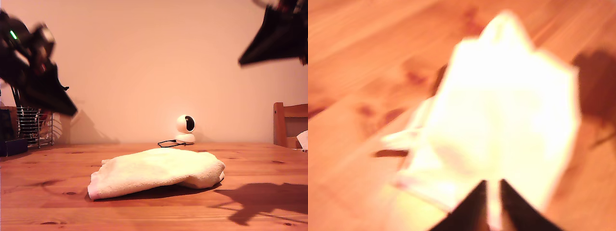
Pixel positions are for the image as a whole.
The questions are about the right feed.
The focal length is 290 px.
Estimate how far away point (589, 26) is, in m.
0.436
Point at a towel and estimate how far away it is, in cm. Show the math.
Pixel: (504, 122)
Edges: (438, 87), (559, 181)
Size in the image = √((559 − 438)² + (181 − 87)²) = 153 px
Physical size ≈ 15.5 cm
Distance = focal length × physical size ÷ size in the image = 290 × 15.5 ÷ 153 = 29.4 cm
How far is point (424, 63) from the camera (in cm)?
30.0
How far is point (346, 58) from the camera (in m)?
0.272
